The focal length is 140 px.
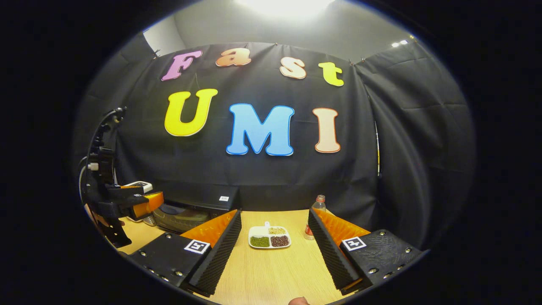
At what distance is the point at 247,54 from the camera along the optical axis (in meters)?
0.637

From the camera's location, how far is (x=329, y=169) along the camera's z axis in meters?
0.707

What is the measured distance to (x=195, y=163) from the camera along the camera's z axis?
2.008ft

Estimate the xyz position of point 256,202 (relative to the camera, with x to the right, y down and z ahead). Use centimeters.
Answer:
(-8.0, 27.2, 65.1)

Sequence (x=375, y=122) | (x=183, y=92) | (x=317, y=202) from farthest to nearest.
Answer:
(x=375, y=122), (x=183, y=92), (x=317, y=202)

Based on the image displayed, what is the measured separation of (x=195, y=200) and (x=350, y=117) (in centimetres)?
94.0

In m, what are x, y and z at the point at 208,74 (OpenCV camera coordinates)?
(-0.380, -0.546, 0.604)

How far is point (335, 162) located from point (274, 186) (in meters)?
0.378

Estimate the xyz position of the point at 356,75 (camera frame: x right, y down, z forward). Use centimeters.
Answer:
(67.6, -72.8, 74.5)

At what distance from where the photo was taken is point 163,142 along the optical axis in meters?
0.582

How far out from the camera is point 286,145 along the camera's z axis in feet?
2.184

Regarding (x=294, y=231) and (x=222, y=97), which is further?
(x=222, y=97)

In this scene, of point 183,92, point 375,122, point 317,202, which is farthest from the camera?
point 375,122

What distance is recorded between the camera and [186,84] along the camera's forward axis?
586 mm

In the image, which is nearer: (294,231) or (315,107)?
(294,231)

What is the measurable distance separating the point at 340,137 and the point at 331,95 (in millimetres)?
312

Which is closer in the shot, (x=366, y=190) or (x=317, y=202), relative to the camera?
(x=317, y=202)

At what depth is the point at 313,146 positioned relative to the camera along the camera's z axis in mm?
692

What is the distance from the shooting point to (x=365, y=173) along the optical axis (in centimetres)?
72.2

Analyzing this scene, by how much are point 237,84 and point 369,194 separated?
113.7cm

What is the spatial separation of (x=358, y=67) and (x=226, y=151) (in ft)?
4.070

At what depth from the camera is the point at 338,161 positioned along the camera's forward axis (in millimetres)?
717

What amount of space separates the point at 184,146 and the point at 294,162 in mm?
580
